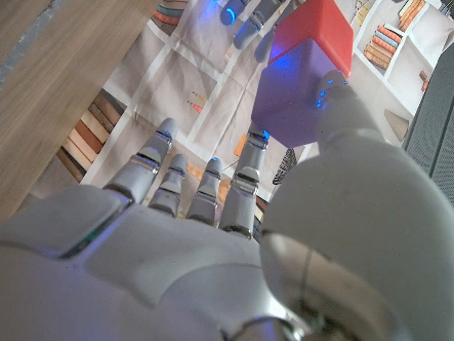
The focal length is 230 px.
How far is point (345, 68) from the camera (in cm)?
13.7
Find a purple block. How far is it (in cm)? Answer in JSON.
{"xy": [287, 109], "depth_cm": 12.7}
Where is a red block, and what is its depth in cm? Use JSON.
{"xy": [317, 22], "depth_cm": 13.6}
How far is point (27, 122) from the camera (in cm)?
31.1
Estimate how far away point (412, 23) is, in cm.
74.2
